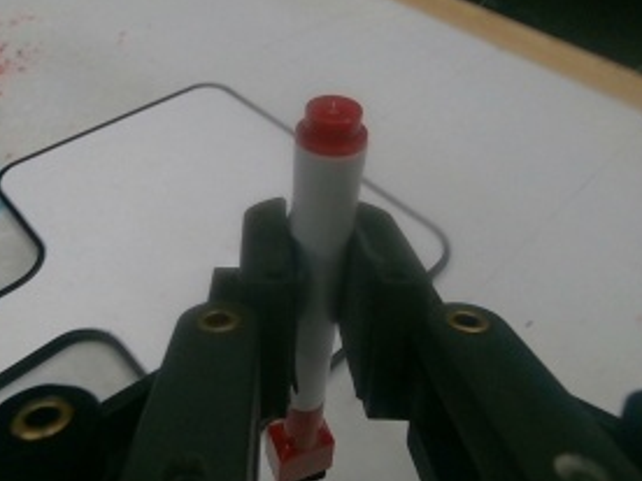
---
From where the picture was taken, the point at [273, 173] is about 11 inches away.
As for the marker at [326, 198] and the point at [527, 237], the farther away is the point at [527, 237].
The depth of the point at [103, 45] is 14 inches.
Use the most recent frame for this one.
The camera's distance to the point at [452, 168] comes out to 12 inches.
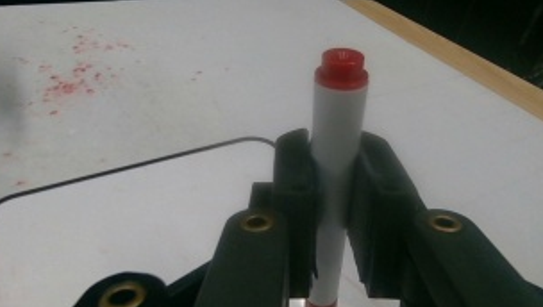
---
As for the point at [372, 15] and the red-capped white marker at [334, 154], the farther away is the point at [372, 15].
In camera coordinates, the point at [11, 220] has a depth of 8 inches.
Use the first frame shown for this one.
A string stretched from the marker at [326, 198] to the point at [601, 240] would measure 10 inches.
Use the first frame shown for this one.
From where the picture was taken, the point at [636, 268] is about 11 inches away.
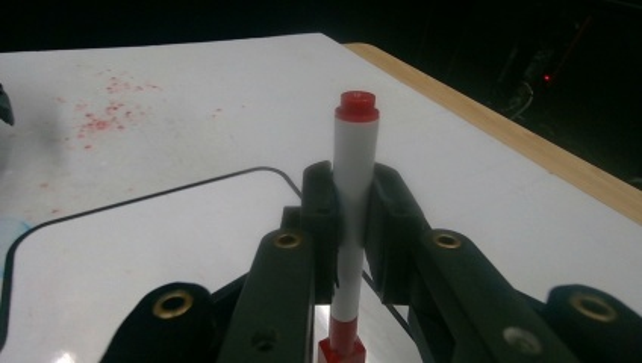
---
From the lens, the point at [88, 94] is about 12 inches away.
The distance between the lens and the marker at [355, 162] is 3 inches.
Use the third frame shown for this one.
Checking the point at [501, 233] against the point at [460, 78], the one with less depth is the point at [501, 233].
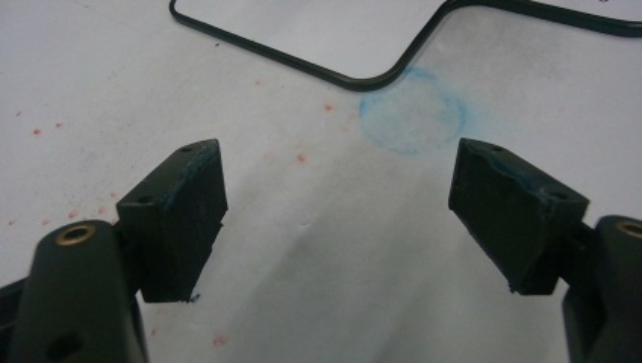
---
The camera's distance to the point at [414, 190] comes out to 5 inches.
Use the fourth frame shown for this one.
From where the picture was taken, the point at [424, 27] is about 6 inches away.
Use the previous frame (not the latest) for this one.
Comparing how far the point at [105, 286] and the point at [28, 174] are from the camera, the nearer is the point at [105, 286].
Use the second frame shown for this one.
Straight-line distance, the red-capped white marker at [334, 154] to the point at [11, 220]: 7 inches.
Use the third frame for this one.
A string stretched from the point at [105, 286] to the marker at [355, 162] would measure 6 inches.
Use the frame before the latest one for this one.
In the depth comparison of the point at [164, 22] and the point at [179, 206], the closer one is the point at [179, 206].
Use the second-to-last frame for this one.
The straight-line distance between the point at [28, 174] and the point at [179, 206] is 4 inches.
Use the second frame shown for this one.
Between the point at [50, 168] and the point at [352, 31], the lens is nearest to the point at [50, 168].
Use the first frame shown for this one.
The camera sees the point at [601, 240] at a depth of 11 inches.
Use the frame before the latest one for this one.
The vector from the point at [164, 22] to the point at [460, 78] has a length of 44 inches.
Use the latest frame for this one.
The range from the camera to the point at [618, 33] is 6 inches.
